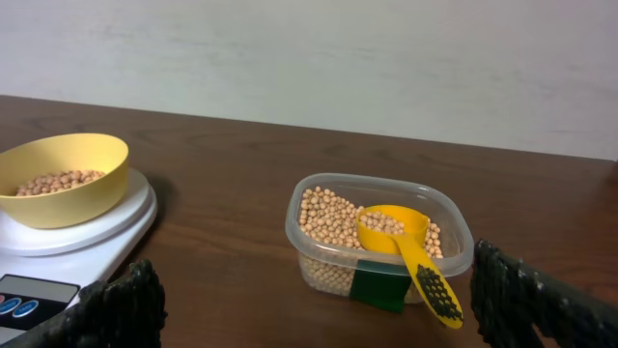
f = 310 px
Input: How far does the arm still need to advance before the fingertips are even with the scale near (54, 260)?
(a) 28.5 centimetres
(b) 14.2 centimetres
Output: b
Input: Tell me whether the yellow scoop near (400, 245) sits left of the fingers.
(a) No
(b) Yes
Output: a
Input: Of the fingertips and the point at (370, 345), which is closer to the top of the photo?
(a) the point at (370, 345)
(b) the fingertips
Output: b
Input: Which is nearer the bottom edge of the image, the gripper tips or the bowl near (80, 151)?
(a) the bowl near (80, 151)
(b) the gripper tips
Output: b
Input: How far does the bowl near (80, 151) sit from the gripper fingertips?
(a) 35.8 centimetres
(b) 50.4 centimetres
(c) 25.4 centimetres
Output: a
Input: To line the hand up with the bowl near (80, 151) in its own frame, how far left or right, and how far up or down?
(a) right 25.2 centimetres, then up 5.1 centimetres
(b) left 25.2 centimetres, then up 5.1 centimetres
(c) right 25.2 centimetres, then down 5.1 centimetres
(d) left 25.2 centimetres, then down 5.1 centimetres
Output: d
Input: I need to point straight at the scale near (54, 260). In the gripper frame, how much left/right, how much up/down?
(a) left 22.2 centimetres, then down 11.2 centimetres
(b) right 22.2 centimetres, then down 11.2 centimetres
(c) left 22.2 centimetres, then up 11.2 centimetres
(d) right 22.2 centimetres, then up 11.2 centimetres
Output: a
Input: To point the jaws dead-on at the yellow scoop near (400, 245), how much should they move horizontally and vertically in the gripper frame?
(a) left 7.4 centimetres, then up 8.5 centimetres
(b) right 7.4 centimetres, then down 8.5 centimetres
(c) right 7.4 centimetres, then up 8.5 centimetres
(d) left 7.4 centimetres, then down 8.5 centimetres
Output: b
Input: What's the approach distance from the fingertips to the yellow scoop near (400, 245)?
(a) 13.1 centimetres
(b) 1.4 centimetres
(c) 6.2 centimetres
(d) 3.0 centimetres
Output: a
